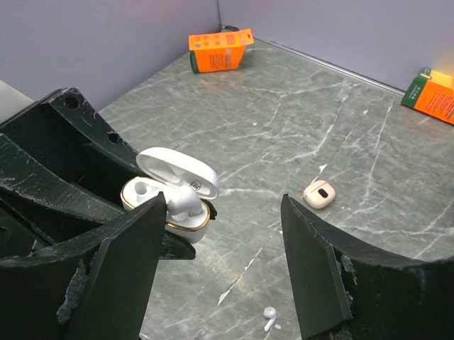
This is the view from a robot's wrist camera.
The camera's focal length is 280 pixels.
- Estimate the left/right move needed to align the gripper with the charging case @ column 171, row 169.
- 3.1 cm to the left
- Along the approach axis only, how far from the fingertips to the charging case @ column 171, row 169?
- 2.3 cm
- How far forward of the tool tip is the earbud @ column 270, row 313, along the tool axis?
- 1.4 cm
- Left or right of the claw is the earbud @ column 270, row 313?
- Right
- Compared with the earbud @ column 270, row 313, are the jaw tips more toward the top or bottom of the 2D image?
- Top
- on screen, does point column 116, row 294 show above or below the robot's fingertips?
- Below
